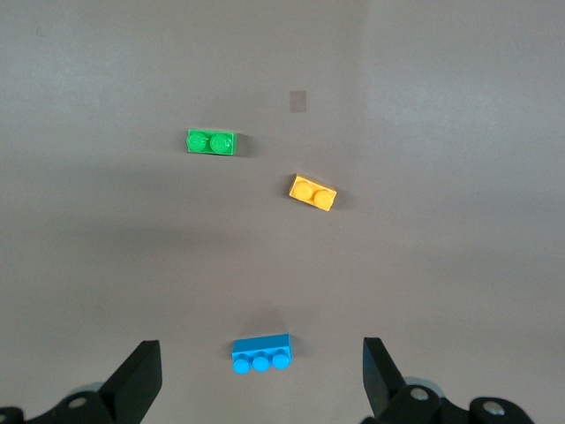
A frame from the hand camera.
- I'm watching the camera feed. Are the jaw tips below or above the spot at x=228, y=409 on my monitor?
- above
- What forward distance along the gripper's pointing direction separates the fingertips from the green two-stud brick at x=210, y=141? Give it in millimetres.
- roughly 312 mm
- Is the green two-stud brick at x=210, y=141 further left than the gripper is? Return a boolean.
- true
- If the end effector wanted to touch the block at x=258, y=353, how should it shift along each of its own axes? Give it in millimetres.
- left by 34 mm / down by 193 mm / forward by 370 mm
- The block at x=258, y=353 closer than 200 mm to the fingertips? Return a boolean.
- false
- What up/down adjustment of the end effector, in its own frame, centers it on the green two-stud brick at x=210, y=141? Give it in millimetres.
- up by 136 mm
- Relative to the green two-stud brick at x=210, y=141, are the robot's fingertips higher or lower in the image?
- lower
